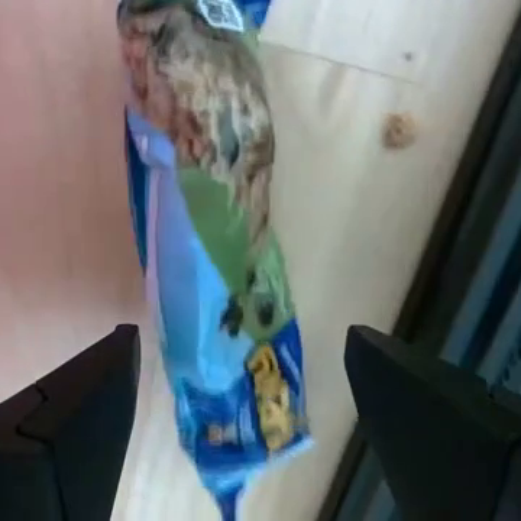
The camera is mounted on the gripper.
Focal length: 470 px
- alignment offset from the tool axis to the blue bar near (212, 188): Left 0.8 cm, then up 3.8 cm.
